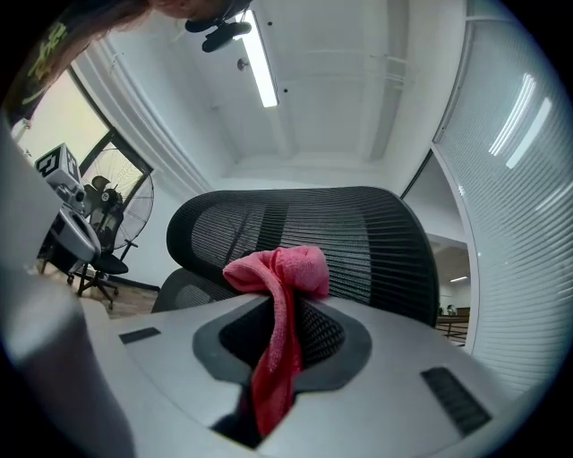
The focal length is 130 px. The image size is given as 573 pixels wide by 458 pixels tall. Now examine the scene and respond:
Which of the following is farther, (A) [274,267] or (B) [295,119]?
(B) [295,119]

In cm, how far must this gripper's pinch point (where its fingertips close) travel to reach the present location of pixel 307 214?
10.0

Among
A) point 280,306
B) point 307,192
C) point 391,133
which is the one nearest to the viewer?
point 280,306

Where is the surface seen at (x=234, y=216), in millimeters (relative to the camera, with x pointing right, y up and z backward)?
(-88, 16, -216)

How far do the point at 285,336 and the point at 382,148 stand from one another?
287.1 cm

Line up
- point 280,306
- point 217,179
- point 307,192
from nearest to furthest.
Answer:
point 280,306
point 307,192
point 217,179

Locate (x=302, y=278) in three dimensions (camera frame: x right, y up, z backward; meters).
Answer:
(0.012, -0.040, -0.100)

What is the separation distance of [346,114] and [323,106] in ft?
1.26

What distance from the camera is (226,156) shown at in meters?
2.62

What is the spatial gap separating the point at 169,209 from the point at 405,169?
3.54 metres

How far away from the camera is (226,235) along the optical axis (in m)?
0.21

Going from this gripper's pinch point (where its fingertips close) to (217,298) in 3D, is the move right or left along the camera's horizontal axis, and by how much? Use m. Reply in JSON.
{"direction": "left", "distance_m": 0.127}

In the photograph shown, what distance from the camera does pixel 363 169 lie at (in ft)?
6.81

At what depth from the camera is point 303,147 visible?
2.44m

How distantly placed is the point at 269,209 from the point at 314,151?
275.2 centimetres

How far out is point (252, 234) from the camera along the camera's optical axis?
7.96 inches

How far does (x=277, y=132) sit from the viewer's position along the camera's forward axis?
6.827 feet

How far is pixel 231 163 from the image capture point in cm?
278.0

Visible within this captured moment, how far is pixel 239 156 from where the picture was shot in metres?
2.87

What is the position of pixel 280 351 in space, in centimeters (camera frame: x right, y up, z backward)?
(-0.5, -9.4, -8.0)

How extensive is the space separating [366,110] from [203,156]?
282.1cm

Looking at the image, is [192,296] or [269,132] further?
[269,132]

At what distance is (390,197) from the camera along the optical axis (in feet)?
0.34

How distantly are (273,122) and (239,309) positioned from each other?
2582 mm

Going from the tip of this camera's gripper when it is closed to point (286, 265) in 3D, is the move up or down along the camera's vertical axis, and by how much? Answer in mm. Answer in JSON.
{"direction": "up", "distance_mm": 22}

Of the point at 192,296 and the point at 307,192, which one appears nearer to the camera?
the point at 307,192

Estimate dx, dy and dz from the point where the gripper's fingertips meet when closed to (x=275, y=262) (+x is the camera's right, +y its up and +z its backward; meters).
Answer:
(-0.003, 0.023, -0.002)
